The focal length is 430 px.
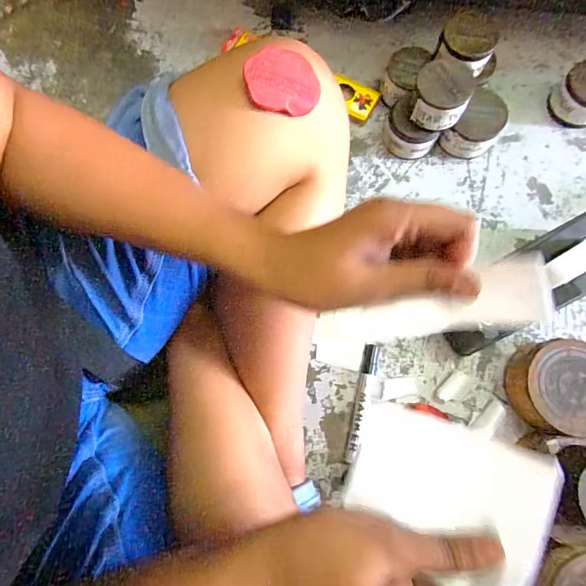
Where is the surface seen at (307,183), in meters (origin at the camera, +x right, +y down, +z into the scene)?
(0.011, -0.092, 0.352)

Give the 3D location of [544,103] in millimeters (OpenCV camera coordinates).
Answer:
(346, -262, 585)

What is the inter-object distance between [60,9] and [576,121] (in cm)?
76.8

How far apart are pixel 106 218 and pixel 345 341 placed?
338 millimetres

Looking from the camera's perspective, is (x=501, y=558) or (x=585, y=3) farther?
(x=585, y=3)

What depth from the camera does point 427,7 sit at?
1.933 ft

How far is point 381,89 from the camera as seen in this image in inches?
23.68

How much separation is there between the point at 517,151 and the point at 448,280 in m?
0.441

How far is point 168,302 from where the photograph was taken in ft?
1.297

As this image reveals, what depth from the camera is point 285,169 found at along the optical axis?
1.141 ft

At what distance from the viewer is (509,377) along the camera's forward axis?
0.493 metres

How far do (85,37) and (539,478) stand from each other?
776 mm

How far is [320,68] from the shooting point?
0.344 m

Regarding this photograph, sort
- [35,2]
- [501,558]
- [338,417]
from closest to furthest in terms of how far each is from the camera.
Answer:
1. [501,558]
2. [338,417]
3. [35,2]

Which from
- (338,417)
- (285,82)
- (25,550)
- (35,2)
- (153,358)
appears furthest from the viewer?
(35,2)

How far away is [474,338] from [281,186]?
29.6 cm

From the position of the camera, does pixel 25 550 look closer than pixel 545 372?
Yes

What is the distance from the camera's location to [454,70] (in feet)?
1.591

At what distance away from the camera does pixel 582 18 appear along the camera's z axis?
582mm

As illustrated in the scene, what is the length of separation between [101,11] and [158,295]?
54.2 cm

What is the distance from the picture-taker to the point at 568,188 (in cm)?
56.2

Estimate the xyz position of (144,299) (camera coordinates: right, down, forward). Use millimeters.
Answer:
(-129, 5, 367)
